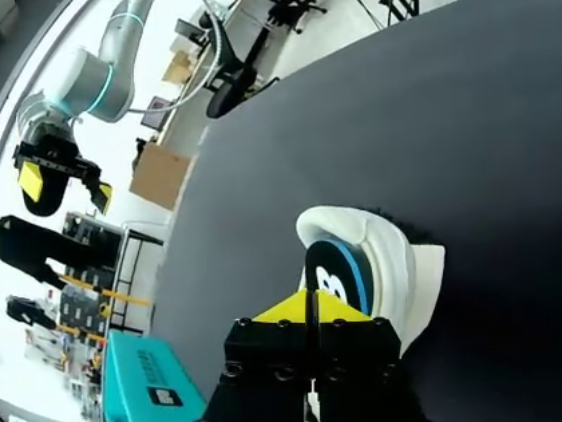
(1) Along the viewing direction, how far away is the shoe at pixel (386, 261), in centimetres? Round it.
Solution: 17
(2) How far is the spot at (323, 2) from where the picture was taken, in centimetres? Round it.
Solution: 260
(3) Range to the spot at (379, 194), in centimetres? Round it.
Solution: 29
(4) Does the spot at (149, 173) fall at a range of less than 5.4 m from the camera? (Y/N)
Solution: Y
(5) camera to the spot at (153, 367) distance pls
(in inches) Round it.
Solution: 19
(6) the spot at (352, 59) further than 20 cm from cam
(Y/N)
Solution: Y
